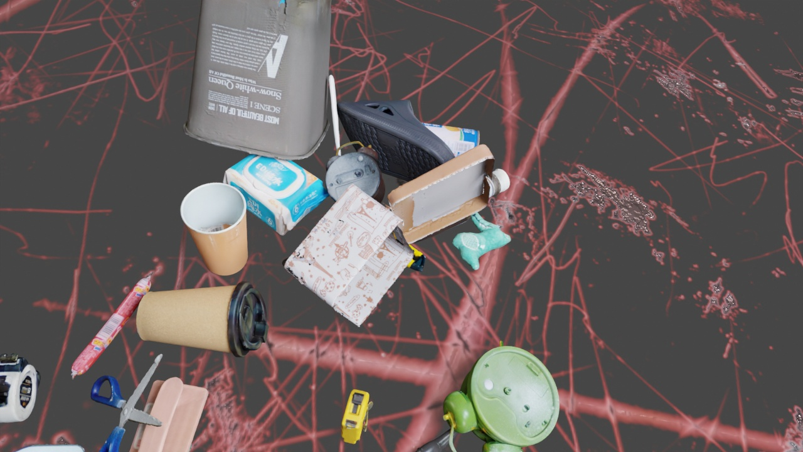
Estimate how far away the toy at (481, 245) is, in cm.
85.9
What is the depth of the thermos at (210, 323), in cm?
71.3
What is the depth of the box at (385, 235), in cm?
72.2
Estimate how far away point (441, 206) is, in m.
0.857
